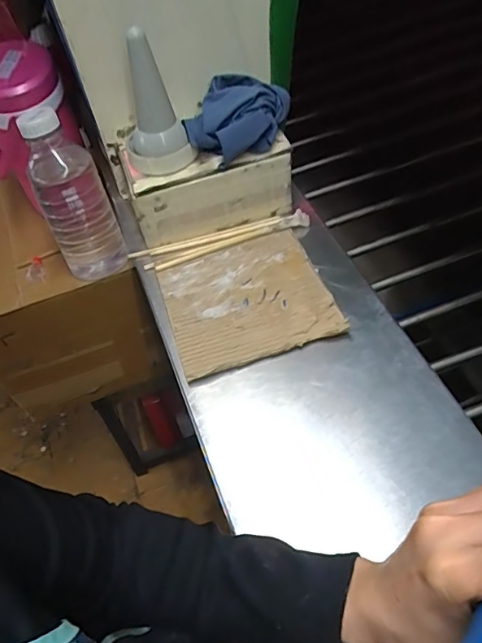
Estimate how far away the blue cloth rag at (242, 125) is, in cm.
57.6
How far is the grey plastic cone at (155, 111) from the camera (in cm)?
53.2
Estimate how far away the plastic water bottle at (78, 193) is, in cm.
67.0
